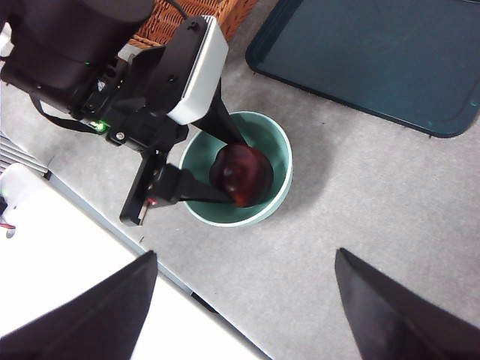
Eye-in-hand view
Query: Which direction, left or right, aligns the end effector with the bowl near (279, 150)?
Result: right
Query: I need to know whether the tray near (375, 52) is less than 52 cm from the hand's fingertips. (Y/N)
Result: Y
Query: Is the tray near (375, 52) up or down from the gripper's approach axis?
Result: up
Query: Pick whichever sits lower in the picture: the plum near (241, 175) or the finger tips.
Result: the finger tips
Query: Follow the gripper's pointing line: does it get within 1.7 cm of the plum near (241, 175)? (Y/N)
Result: N
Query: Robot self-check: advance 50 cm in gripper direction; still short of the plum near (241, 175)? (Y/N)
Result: N
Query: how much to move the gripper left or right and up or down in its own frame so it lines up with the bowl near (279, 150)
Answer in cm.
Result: right by 3.4 cm; down by 2.5 cm
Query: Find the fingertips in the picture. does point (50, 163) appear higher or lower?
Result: higher
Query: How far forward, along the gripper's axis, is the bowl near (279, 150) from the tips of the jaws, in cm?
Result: around 22.8 cm
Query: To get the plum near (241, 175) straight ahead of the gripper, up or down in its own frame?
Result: down
